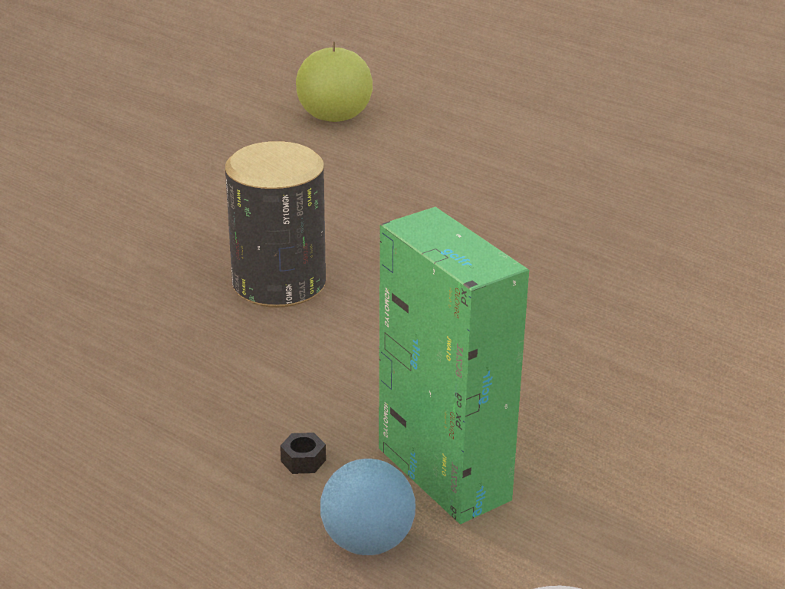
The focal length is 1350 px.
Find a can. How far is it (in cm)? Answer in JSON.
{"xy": [276, 223], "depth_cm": 100.0}
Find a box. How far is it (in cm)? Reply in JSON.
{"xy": [450, 360], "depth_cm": 78.3}
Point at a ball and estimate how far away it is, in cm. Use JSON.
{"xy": [367, 507], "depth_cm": 77.5}
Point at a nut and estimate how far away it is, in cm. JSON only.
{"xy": [303, 452], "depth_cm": 89.0}
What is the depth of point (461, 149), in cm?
128.6
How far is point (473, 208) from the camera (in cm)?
118.5
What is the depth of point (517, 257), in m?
1.113
